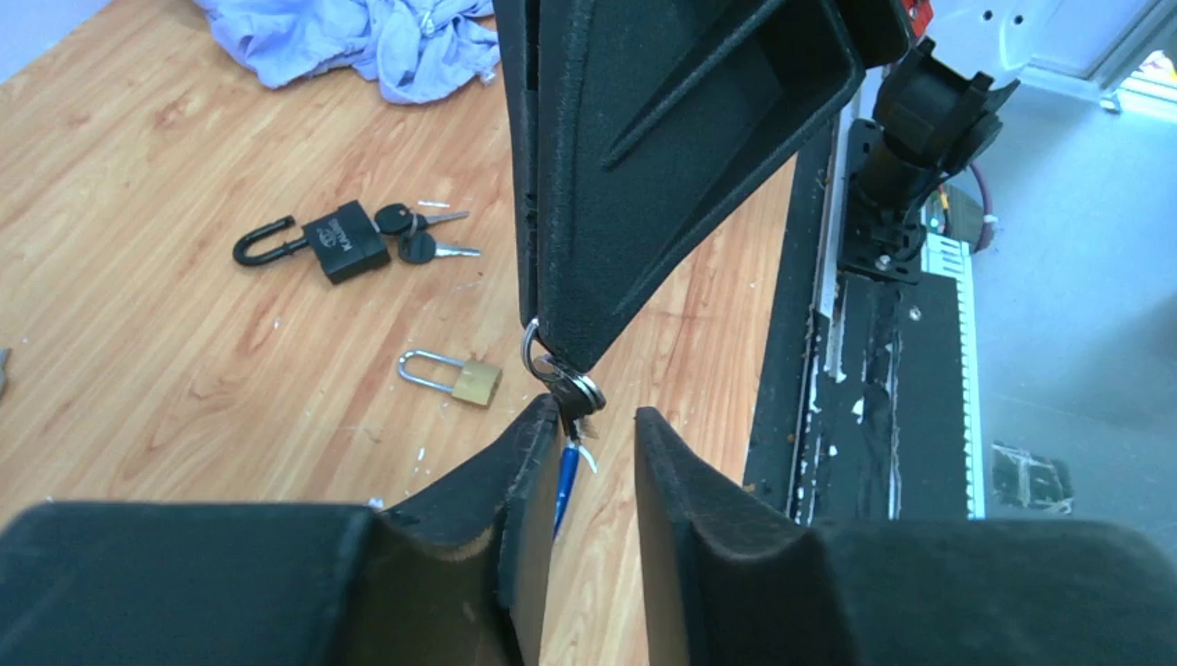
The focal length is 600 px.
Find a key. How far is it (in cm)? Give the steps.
Location: (418, 249)
Edge pixels: (399, 247), (468, 247)
Apparent size = 468 - 399 = 69 px
True size ≈ 5.4 cm
Distance from the camera = focal length × true size / apparent size = 600 × 5.4 / 69 = 47.0 cm
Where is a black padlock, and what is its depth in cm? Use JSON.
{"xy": [344, 239], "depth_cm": 44.8}
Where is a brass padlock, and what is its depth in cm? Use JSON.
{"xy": [476, 385], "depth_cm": 41.5}
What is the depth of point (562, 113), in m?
0.097
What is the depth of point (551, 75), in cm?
9.8
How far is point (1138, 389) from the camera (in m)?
0.477
